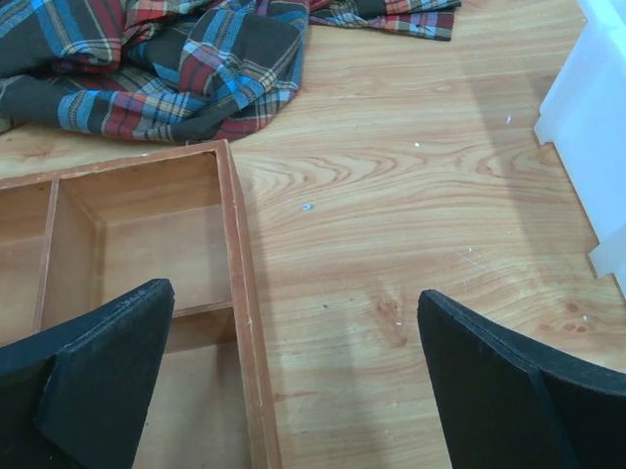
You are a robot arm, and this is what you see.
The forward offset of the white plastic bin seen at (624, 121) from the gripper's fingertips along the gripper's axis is 9 centimetres.
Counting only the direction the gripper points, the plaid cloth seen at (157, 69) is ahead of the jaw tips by 20 centimetres.
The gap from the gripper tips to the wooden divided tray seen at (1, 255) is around 20 centimetres.
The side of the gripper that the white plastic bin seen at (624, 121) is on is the right.
